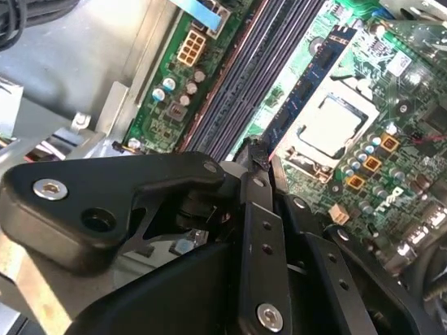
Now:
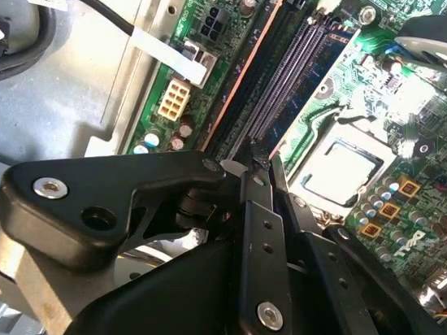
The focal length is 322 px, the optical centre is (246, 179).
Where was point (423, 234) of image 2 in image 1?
[401, 191]
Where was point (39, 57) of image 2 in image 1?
[74, 6]
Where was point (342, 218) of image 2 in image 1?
[331, 169]
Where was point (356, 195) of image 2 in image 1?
[343, 148]
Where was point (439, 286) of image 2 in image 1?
[414, 241]
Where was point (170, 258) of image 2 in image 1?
hidden
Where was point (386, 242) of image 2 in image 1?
[369, 197]
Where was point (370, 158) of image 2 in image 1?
[356, 114]
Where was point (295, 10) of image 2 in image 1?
out of view
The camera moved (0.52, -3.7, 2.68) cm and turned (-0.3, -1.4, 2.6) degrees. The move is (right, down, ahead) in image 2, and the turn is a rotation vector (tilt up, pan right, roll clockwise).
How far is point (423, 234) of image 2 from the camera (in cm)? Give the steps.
Match in image 1: (401, 191)
Lens distortion: small
Without the rotation = (401, 191) rotated by (0.3, 1.4, -2.6) degrees = (411, 182)
Shift in y = 182 − 234 = -52 px
Pixels from centre = 182 − 179 = 3 px
Depth = (focal length × move down − pixels from centre × move ahead) ÷ shift = (322 × (-3.7) − 3 × 2.68) ÷ (-52) = (-1191.4 − 8.04) ÷ (-52) = -1199.44 ÷ (-52) = 23.1 cm
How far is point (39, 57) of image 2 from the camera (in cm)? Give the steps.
Match in image 1: (74, 6)
Lens distortion: small
Without the rotation = (74, 6) rotated by (0.3, 1.4, -2.6) degrees = (76, 14)
Shift in y = 14 − 57 = -43 px
Pixels from centre = 14 − 179 = -165 px
Depth = (focal length × move down − pixels from centre × move ahead) ÷ shift = (322 × (-3.7) − (-165) × 2.68) ÷ (-43) = (-1191.4 − (-442.2)) ÷ (-43) = -749.2 ÷ (-43) = 17.4 cm
